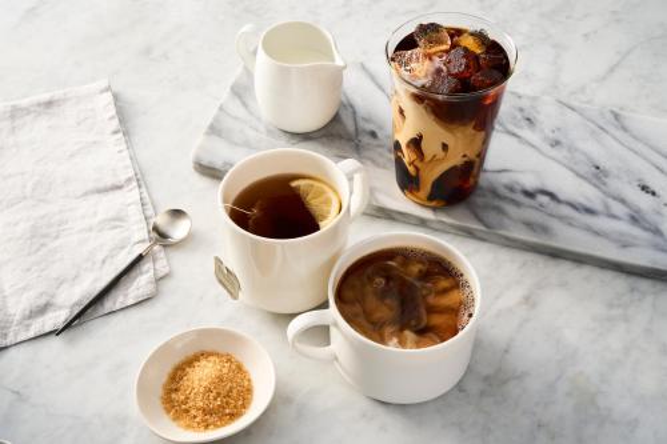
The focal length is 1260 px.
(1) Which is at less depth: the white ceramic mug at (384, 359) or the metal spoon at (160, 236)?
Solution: the white ceramic mug
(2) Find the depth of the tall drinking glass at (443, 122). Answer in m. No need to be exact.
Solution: 0.83 m
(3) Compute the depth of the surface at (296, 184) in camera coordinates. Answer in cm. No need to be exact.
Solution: 84 cm
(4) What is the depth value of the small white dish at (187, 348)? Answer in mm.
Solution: 799 mm
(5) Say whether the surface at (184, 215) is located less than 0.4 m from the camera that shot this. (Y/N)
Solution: N
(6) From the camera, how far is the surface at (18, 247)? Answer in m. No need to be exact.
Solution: 0.88 m
